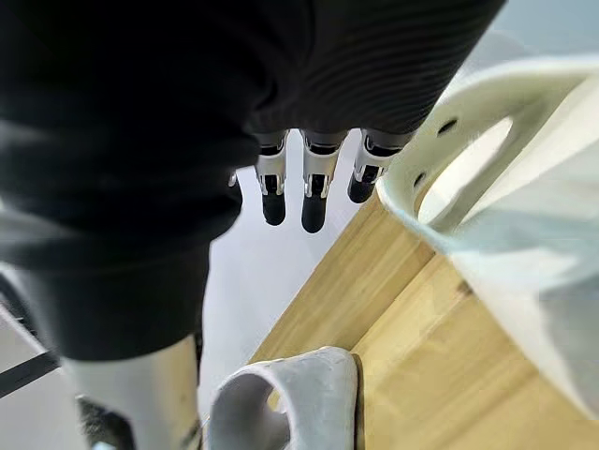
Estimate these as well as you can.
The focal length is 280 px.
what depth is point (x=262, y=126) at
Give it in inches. The camera is 2.7 inches from point (x=262, y=126).
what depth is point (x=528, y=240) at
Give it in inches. The camera is 5.1 inches from point (x=528, y=240).
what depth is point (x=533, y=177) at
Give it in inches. The camera is 6.5 inches from point (x=533, y=177).
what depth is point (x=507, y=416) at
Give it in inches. The camera is 3.6 inches from point (x=507, y=416).
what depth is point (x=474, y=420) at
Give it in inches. The camera is 3.9 inches from point (x=474, y=420).
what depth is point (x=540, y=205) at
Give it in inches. The camera is 5.7 inches from point (x=540, y=205).
